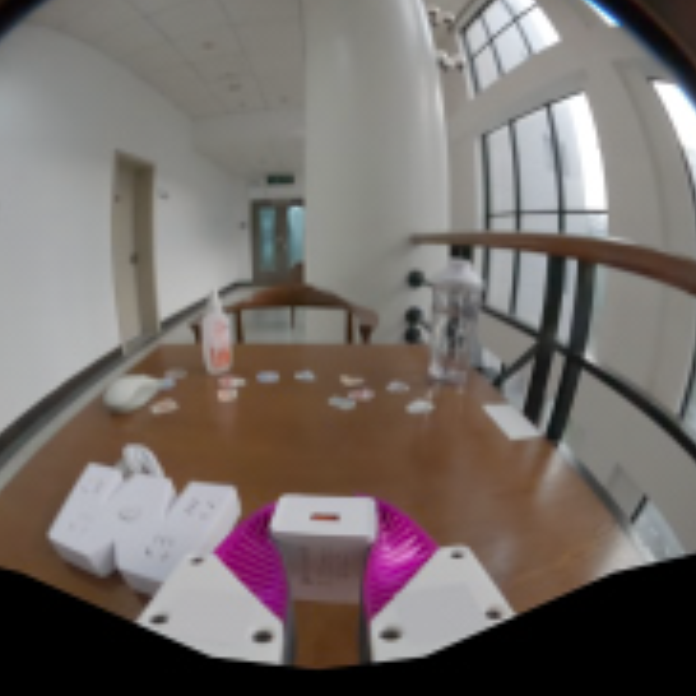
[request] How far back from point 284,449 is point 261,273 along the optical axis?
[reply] 6.89 m
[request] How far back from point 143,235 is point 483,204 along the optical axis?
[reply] 2.73 m
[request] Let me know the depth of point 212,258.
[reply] 5.44 m
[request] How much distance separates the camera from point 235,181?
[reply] 6.59 m
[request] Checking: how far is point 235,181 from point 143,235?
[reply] 4.27 m
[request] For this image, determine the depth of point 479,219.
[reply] 5.90 m
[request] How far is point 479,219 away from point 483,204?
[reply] 0.36 m
